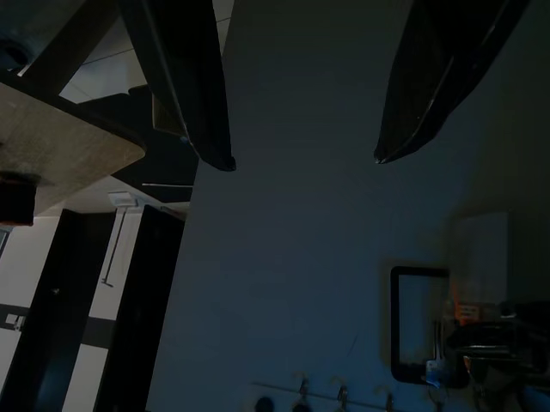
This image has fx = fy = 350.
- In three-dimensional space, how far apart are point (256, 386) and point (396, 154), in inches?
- Around 19.2 inches.
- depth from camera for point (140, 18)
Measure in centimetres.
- It's 6.4 centimetres away.
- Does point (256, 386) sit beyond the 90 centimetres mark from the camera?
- no
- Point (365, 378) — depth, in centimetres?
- Around 45.8 centimetres.
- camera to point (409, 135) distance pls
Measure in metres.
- 0.088 metres or so.
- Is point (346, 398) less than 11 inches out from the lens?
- no
